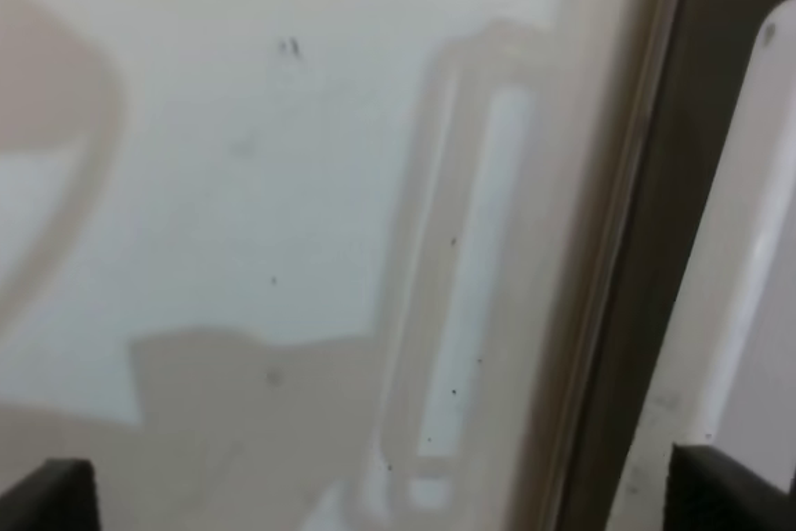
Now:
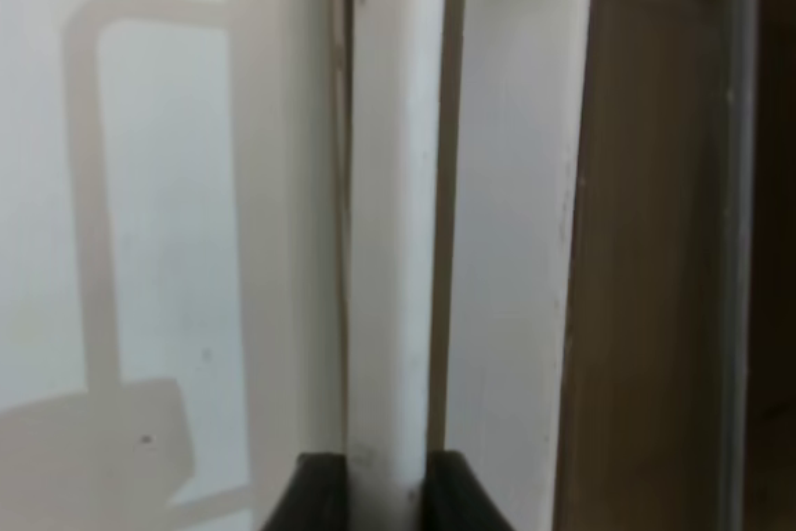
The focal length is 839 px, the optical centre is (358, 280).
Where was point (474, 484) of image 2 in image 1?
on the gripper
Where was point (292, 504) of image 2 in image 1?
on the gripper
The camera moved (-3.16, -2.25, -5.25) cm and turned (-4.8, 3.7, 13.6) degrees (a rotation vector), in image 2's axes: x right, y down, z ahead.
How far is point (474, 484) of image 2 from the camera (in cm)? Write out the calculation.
In image 1: it moves with the camera, so can't triangulate
Depth ≈ 10.4 cm
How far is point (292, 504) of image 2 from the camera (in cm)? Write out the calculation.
In image 1: it moves with the camera, so can't triangulate
Depth ≈ 10.0 cm
